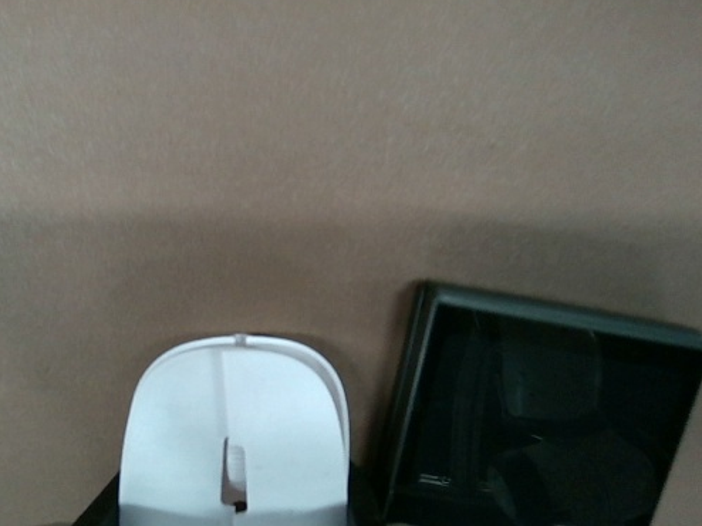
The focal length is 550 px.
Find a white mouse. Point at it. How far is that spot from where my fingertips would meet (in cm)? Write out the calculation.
Where the fingertips would meet: at (239, 514), depth ≈ 16.4 cm
White mouse: at (233, 484), depth ≈ 13.6 cm
Ahead = object depth - fingertip depth = 13.6 - 16.4 = -2.8 cm
Right of the fingertips ≈ 0.0 cm
Down from the fingertips ≈ -1.8 cm
Straight-line distance = √(ahead² + right² + down²) = √((-2.8)² + 0.0² + (-1.8)²) = 3.3 cm
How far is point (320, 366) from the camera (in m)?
0.14
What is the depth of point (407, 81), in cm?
13.5
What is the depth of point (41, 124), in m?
0.14
